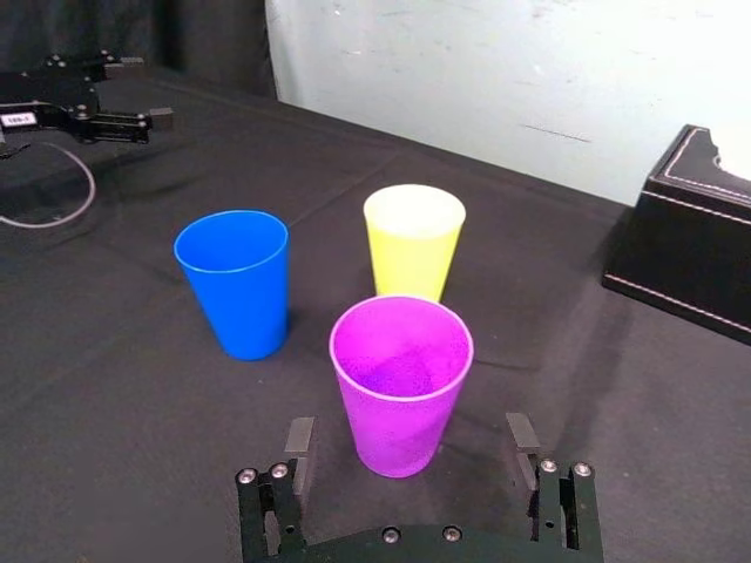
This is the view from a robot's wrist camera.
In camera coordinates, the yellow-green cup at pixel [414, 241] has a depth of 27.2 cm.
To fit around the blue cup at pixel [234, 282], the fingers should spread 5.7 cm.
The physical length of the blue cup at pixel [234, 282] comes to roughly 9.3 cm.
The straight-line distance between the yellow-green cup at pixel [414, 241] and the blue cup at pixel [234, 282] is 10.4 cm.
